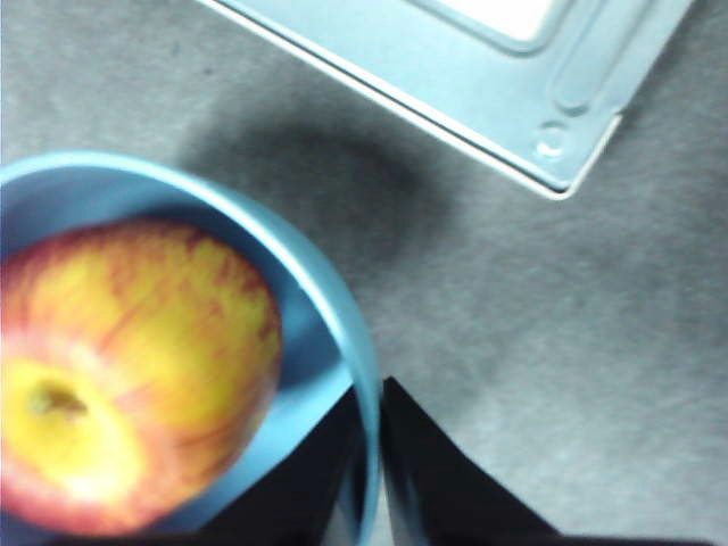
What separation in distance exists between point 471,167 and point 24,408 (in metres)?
0.117

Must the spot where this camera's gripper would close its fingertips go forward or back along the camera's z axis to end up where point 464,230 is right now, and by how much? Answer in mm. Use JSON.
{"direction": "forward", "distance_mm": 24}

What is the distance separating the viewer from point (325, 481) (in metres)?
0.077

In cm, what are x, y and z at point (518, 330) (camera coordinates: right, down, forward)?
(4.2, 1.7, 14.8)

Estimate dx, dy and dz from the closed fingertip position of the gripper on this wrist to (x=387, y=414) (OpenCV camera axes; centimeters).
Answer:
(0.2, -0.1, -2.1)

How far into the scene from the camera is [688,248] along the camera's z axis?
13.5 centimetres

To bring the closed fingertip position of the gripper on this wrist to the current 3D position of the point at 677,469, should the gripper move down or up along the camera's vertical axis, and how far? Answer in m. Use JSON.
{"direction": "down", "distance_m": 0.026}

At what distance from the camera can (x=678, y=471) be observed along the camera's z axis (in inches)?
5.66

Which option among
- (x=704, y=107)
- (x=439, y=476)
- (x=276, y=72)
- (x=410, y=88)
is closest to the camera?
(x=439, y=476)

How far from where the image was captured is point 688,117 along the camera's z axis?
13.1 cm

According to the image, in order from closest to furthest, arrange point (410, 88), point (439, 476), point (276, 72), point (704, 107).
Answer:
1. point (439, 476)
2. point (410, 88)
3. point (704, 107)
4. point (276, 72)

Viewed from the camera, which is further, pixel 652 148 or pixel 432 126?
pixel 652 148

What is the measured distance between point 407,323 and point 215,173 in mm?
76

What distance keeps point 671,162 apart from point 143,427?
13.6 cm

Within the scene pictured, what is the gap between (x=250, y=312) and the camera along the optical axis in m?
0.100

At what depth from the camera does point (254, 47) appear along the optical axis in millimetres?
152

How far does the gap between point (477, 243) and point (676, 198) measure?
0.052 meters

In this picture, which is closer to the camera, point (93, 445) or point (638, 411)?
point (93, 445)

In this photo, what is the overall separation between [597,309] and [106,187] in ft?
0.419

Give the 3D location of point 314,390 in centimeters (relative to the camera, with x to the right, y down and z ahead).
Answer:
(-1.6, 3.3, 14.4)

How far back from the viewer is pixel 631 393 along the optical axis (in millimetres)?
144

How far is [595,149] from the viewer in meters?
0.098

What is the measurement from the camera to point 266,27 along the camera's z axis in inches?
4.32

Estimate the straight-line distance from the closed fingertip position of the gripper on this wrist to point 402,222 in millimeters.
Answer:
52

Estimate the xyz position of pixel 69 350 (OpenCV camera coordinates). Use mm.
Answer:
(-49, 13, 83)

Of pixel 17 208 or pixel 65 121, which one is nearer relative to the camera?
pixel 17 208

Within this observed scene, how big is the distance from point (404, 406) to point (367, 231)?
0.064 meters
